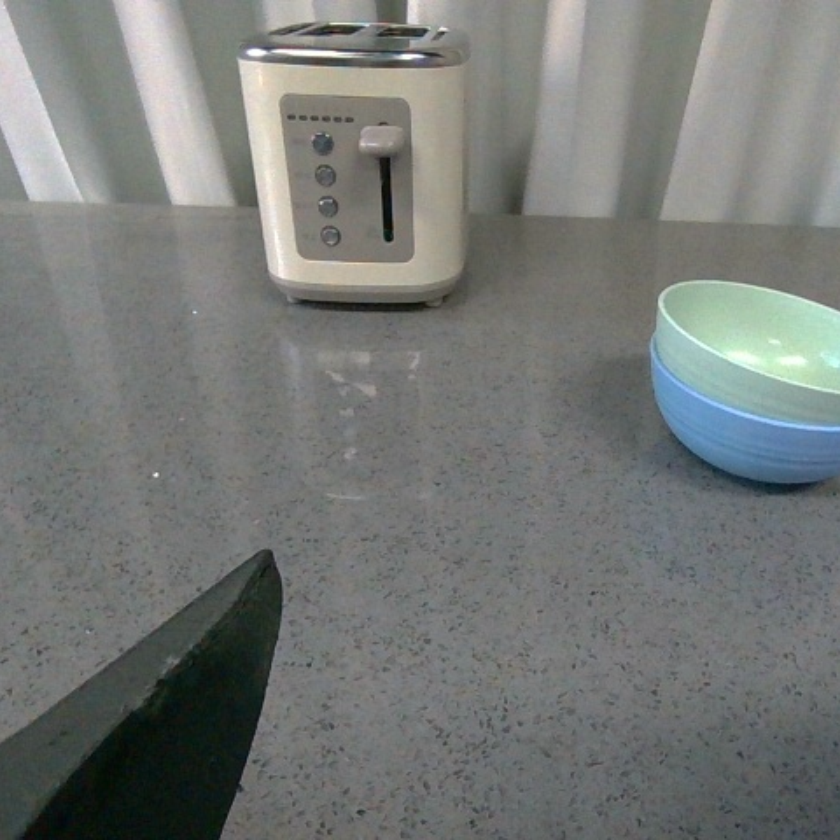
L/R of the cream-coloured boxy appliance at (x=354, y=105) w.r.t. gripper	left
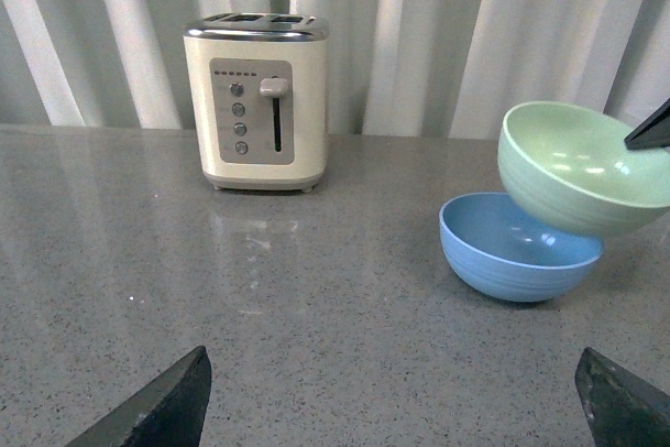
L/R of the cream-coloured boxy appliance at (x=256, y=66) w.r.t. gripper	left
